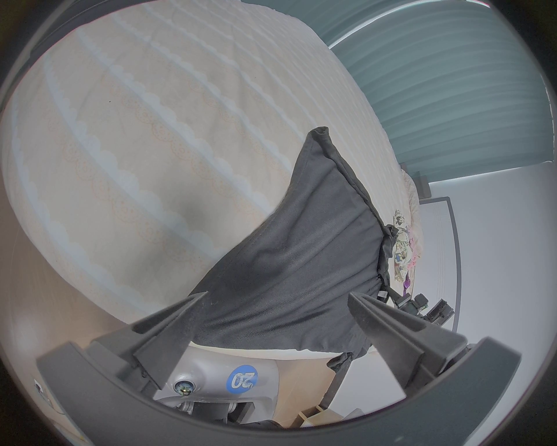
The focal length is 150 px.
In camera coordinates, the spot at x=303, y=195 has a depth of 21 cm.
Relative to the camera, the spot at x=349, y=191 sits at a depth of 31 cm.
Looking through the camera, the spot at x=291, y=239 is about 19 cm away.
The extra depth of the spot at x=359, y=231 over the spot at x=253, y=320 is 19 cm.
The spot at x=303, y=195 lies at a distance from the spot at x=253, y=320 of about 17 cm.
